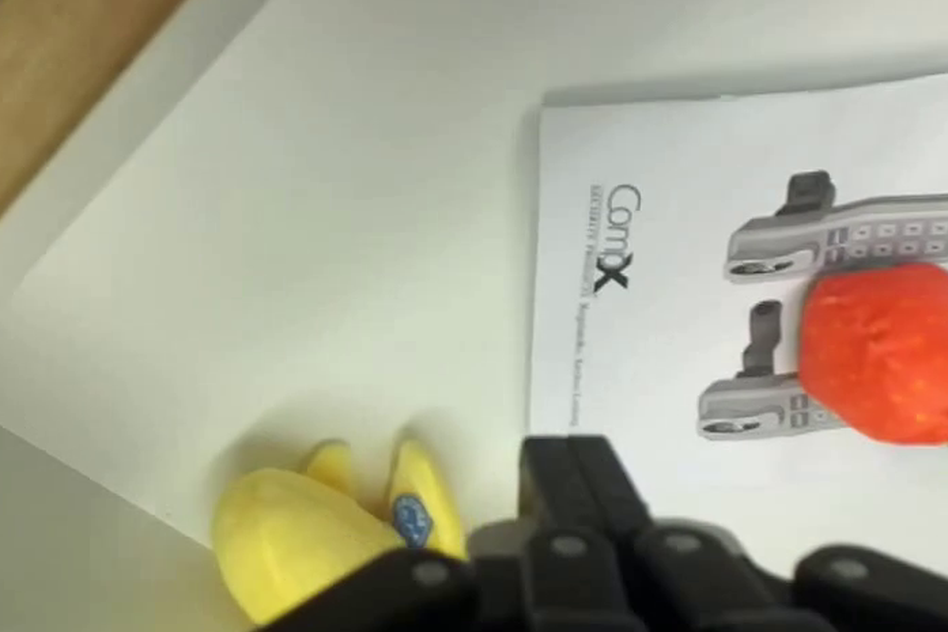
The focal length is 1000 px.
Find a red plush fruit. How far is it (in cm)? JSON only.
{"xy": [895, 355], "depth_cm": 29.0}
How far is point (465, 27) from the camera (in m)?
0.26
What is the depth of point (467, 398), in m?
0.33
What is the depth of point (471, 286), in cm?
30.6
